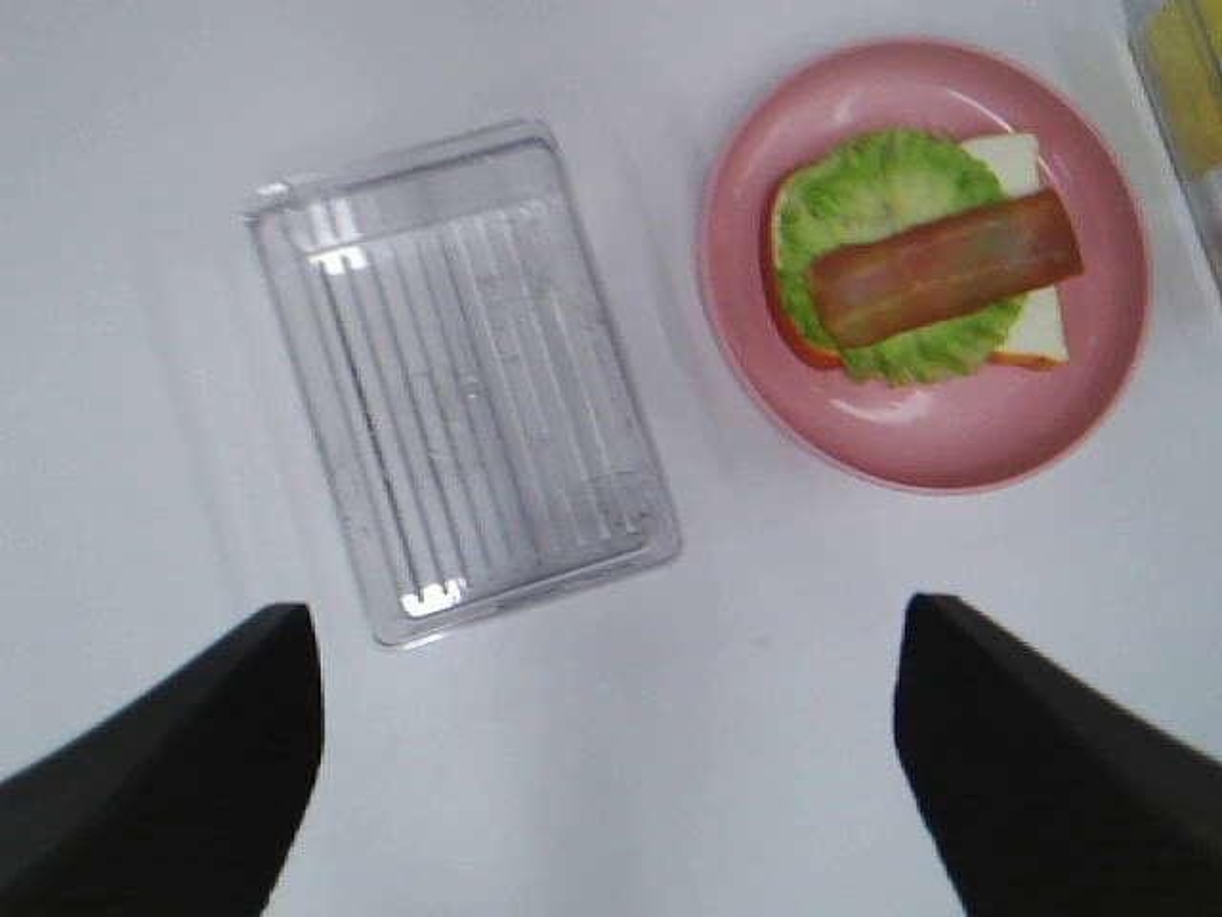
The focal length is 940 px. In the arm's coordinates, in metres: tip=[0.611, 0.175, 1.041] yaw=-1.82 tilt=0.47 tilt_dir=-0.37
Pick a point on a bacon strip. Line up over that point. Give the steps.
Bacon strip: pixel (951, 266)
Going straight down, the gripper lands at: (547, 556)
Offset right in the image ≈ 0.177 m
Offset up in the image ≈ 0.134 m
Image right, in the arm's axes = (cos(yaw), sin(yaw)) = (cos(-1.82), sin(-1.82)) = (-0.247, -0.969)
Image up, in the arm's axes = (-sin(yaw), cos(yaw)) = (0.969, -0.247)
Move = offset right × image right + offset up × image up = 0.177 × (-0.247, -0.969) + 0.134 × (0.969, -0.247) = (0.086, -0.205) m
Goal = tip + move = (0.611, 0.175) + (0.086, -0.205) = (0.697, -0.030) m
Distance to move = √(0.086² + (-0.205)²) = 0.222 m
Lined up before the move (within 0.02 m)? 0.222 ≥ 0.02, so no
